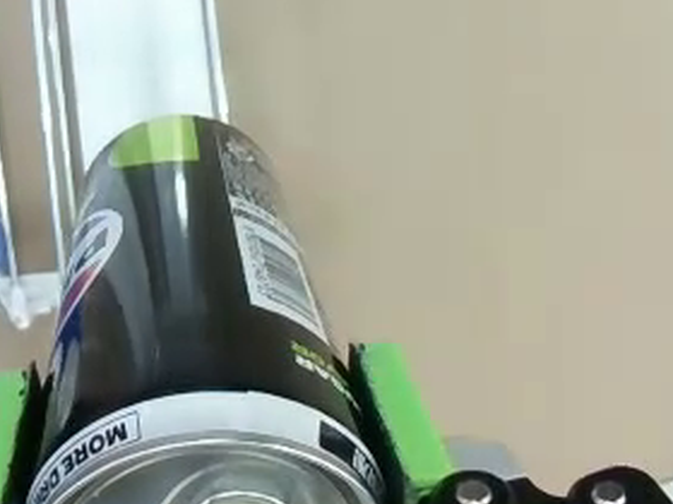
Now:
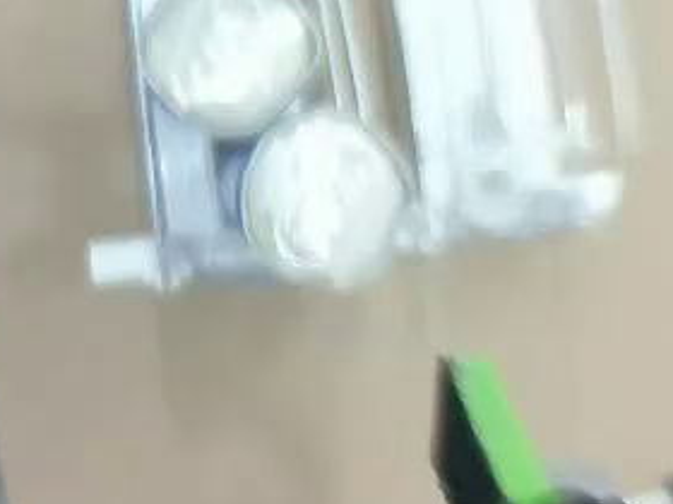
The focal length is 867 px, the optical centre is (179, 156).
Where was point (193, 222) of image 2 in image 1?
out of view
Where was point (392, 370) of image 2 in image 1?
hidden
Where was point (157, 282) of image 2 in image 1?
out of view
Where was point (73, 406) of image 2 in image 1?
out of view
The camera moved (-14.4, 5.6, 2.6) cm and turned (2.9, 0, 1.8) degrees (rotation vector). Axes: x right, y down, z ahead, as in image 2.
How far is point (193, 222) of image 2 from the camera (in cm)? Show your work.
Match in image 1: out of view, so can't triangulate
Depth by eye ≈ 37.6 cm
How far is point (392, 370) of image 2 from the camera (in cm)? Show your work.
Match in image 1: hidden, so can't triangulate
Depth by eye ≈ 38.3 cm
